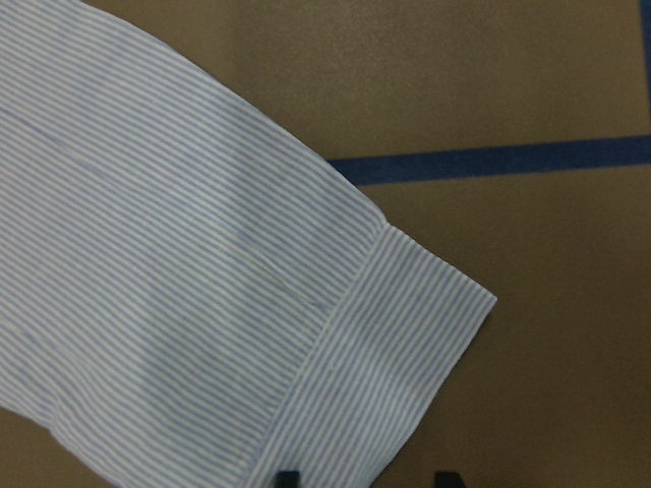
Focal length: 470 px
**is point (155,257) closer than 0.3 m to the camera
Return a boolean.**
true

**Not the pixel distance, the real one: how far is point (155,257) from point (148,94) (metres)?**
0.061 m

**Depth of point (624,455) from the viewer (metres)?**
0.154 m

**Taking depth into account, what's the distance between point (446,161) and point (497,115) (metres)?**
0.024 m

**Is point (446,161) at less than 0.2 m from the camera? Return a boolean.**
true

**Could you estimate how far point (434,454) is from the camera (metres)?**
0.159 m

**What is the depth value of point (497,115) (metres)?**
0.165 m

